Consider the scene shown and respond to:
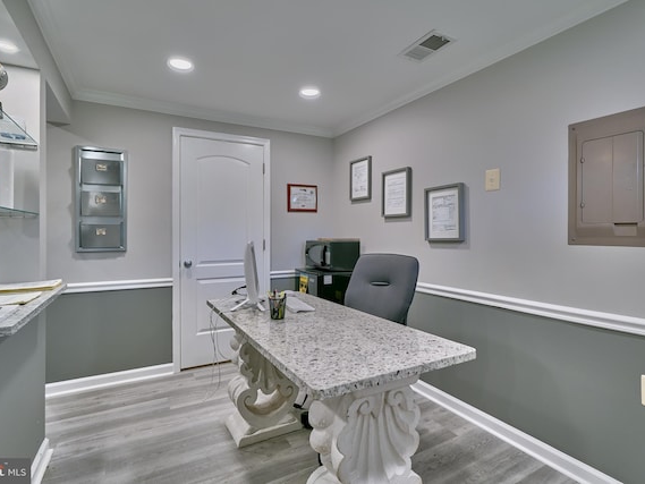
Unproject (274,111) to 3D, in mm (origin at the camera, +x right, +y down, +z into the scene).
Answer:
(-450, -1227, 3123)

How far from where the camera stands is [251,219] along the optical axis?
331 centimetres

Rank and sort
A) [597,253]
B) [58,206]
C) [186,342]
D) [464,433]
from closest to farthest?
[597,253] < [464,433] < [58,206] < [186,342]

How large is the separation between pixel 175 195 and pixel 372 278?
1959 mm

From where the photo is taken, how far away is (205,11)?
1.72 metres

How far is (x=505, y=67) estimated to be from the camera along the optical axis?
209cm

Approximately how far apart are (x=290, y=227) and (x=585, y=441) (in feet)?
9.01

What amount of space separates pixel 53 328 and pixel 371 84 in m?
3.09

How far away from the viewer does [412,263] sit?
187 cm

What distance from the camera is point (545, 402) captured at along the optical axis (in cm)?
188

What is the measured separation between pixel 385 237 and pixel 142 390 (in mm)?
2391

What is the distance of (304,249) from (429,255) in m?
1.44

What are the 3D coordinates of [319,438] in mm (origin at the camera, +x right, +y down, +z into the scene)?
(-12, 678, 1151)

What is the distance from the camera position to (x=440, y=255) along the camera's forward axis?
251 centimetres

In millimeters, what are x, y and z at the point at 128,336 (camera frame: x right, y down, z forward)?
(-1645, 797, 2786)

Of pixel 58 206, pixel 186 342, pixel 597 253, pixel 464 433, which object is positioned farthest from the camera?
pixel 186 342

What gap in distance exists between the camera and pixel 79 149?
2582 millimetres

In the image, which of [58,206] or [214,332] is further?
[214,332]

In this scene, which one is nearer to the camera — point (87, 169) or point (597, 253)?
point (597, 253)

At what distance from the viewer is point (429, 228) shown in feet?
8.49

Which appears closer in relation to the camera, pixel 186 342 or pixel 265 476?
pixel 265 476

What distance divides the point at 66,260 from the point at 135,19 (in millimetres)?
1862

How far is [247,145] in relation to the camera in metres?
3.27
